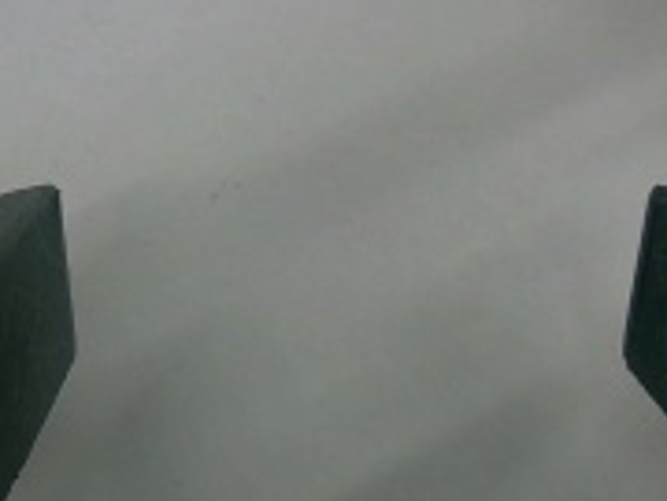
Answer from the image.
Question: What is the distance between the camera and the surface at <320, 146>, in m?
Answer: 0.131 m

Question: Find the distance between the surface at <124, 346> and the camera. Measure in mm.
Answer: 115 mm

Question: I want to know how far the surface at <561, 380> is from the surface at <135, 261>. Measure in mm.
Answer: 65 mm

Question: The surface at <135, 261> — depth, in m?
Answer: 0.120 m

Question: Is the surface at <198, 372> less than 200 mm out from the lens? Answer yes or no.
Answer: Yes

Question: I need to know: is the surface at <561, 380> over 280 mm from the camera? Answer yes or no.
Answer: No

